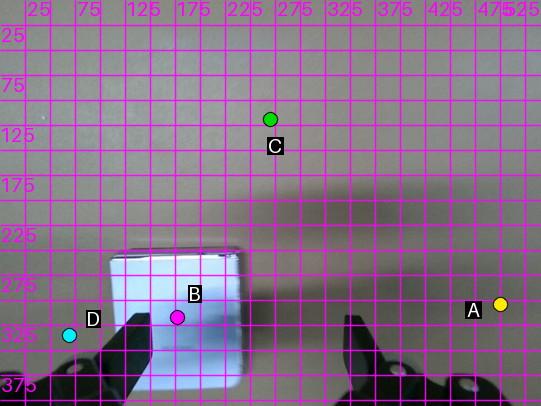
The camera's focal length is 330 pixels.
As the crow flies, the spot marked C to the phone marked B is 0.127 metres.
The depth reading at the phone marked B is 0.188 metres.
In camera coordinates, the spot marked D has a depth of 0.212 metres.
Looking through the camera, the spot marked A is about 0.203 metres away.
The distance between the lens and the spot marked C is 0.192 metres.
